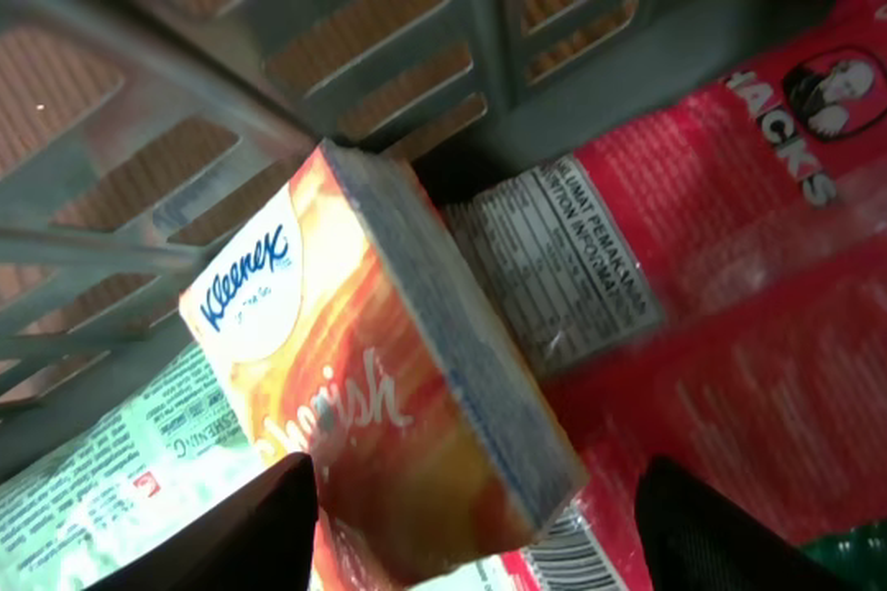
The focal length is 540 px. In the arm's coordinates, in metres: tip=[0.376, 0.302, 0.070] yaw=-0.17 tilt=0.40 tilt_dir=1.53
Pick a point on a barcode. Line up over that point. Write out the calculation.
Barcode: pixel (572, 567)
Spot straight below the gripper: (466, 484)
Gap right in the image ≈ 0.023 m
Gap up in the image ≈ -0.027 m
Image right, in the arm's axes = (cos(yaw), sin(yaw)) = (cos(-0.17), sin(-0.17)) = (0.986, -0.169)
Image up, in the arm's axes = (-sin(yaw), cos(yaw)) = (0.169, 0.986)
Move = gap right * image right + gap up * image up = 0.023 * (0.986, -0.169) + (-0.027) * (0.169, 0.986) = (0.018, -0.031) m
Goal = tip + move = (0.376, 0.302) + (0.018, -0.031) = (0.394, 0.271) m
Length of the move = sqrt(0.018^2 + (-0.031)^2) = 0.036 m
Lined up to begin with (within 0.02 m)? 0.036 >= 0.02, so no
